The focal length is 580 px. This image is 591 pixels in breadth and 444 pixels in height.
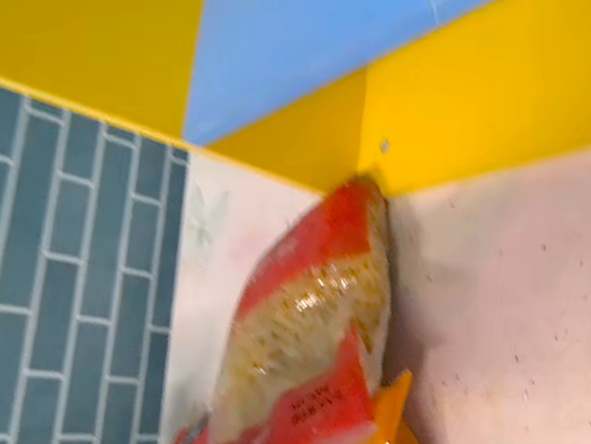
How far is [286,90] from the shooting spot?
0.989 feet

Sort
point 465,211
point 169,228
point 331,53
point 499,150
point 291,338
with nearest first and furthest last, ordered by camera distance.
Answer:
1. point 331,53
2. point 499,150
3. point 465,211
4. point 291,338
5. point 169,228

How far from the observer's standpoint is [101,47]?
0.370 m

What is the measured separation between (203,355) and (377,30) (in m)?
0.468

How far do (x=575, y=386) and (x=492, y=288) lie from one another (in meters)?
0.079

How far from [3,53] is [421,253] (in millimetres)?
255

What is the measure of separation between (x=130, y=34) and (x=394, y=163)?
0.592 ft

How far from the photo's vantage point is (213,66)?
0.370 m

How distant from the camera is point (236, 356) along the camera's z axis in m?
0.420

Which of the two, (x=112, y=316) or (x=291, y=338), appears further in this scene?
(x=112, y=316)

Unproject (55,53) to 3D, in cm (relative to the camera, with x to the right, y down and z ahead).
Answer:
(-12.1, -8.2, 35.8)

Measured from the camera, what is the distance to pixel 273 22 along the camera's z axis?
0.316 metres

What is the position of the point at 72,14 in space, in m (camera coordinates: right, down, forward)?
(-0.114, -0.104, 0.365)

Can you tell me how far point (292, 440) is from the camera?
30.9cm

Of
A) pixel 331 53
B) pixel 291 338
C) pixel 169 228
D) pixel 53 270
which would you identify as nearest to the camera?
pixel 331 53

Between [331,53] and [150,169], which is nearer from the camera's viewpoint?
[331,53]

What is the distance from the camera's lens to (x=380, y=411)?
1.096ft

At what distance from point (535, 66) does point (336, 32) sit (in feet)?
0.455

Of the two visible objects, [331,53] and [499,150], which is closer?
[331,53]

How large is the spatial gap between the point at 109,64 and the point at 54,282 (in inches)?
16.91

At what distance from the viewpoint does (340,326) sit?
0.360 meters

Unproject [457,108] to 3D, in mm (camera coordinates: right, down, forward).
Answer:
(110, -70, 380)

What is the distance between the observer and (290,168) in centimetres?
43.0
